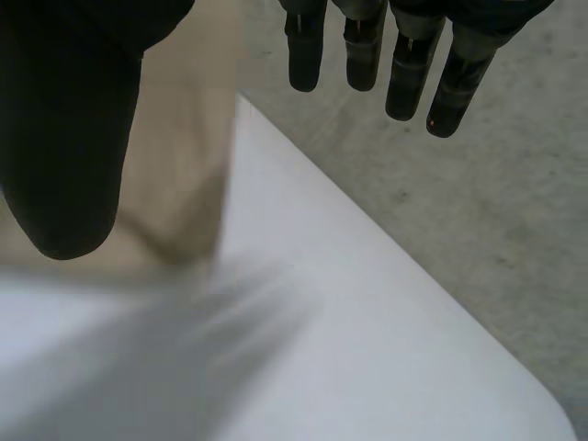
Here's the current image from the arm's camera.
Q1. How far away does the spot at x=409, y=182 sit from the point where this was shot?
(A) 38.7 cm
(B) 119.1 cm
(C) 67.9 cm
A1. C

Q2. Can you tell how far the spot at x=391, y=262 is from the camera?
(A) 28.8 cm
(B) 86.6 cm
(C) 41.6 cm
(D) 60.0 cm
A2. D

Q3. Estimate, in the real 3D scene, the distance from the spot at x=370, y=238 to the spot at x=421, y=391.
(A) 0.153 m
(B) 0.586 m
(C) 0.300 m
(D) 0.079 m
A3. C

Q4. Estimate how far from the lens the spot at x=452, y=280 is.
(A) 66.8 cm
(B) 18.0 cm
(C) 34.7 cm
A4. A

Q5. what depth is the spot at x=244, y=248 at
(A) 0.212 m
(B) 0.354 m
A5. B

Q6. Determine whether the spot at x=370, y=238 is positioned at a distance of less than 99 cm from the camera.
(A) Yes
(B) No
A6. A

